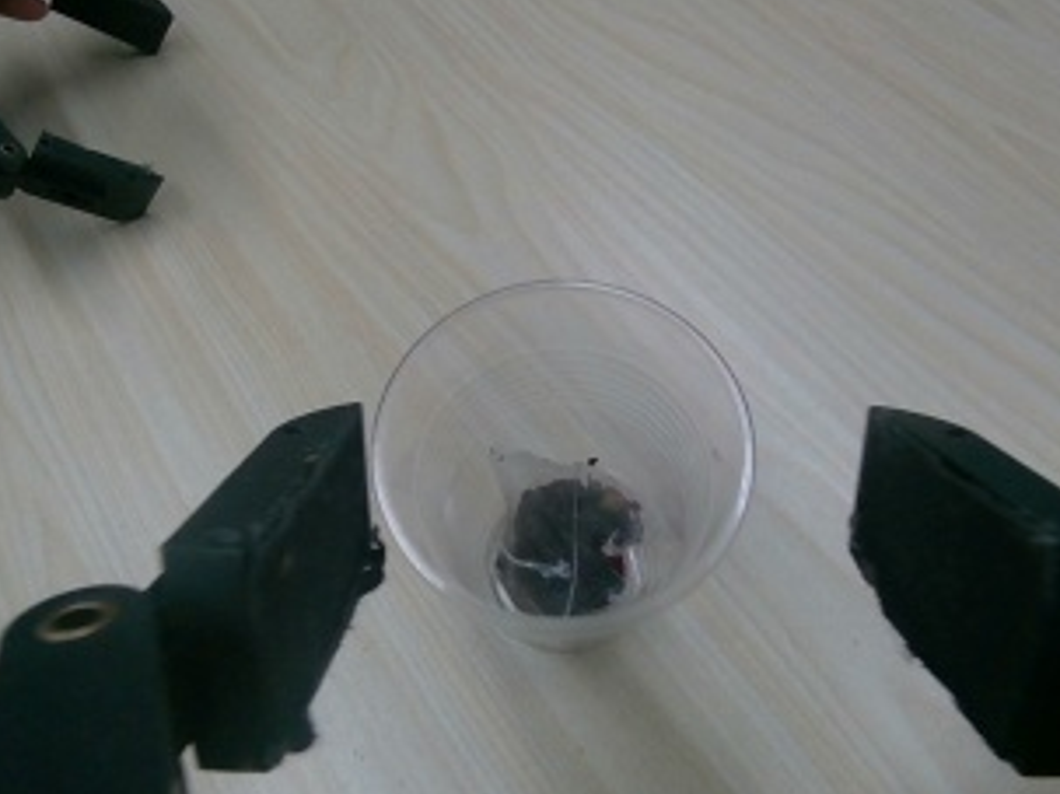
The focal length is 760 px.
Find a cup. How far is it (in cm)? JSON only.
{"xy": [634, 463], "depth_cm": 23.8}
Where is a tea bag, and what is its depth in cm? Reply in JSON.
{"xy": [568, 533], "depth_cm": 22.7}
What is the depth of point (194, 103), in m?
0.32
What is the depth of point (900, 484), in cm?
8.8
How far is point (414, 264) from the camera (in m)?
0.28
